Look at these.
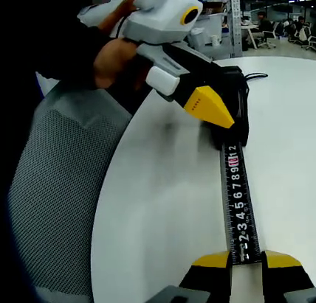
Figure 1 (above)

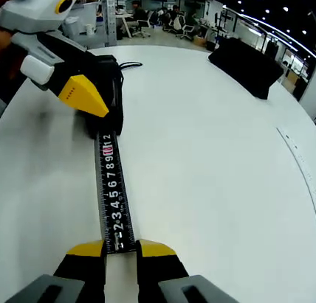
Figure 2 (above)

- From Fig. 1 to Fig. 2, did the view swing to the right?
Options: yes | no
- yes
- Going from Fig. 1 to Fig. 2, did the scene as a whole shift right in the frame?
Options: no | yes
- no
